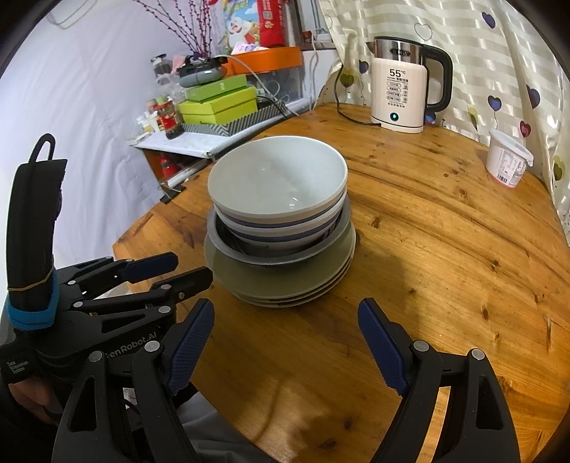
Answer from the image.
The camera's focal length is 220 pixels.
Operator: what depth is the spot at <172, 186> at
(A) 148.2 centimeters
(B) 90.8 centimeters
(C) 241.9 centimeters
Robot: (B)
Operator: what depth is the spot at <103, 321> at
(A) 5.1 centimeters
(B) 7.7 centimeters
(C) 11.5 centimeters
Robot: (B)
Operator: what depth is the spot at <178, 211> at
(A) 32.5 centimeters
(B) 19.5 centimeters
Robot: (A)
Operator: what depth is the spot at <178, 381> at
(A) 2.3 centimeters
(B) 1.4 centimeters
(C) 6.3 centimeters
(D) 3.8 centimeters
Robot: (C)
Operator: what depth is the spot at <415, 196> at
(A) 38.2 centimeters
(B) 26.7 centimeters
Robot: (B)
Operator: what depth is the spot at <336, 247> at
(A) 19.0 centimeters
(B) 34.4 centimeters
Robot: (A)
